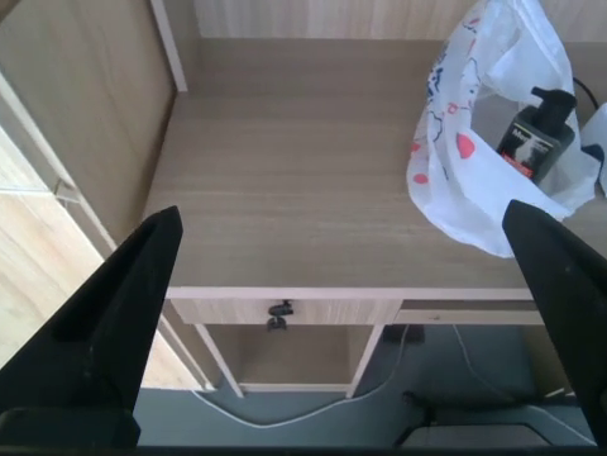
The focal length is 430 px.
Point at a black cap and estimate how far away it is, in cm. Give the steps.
Position in the image: (559, 103)
Edge pixels: (550, 134), (554, 90)
Apparent size = √((554 - 550)² + (134 - 90)²) = 44 px
Physical size ≈ 4.3 cm
Depth = focal length · physical size / apparent size = 430 · 4.3 / 44 = 42.0 cm
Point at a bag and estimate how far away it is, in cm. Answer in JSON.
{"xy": [502, 57], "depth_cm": 56.6}
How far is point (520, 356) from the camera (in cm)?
109.2
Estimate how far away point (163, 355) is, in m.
0.776
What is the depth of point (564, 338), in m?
0.099
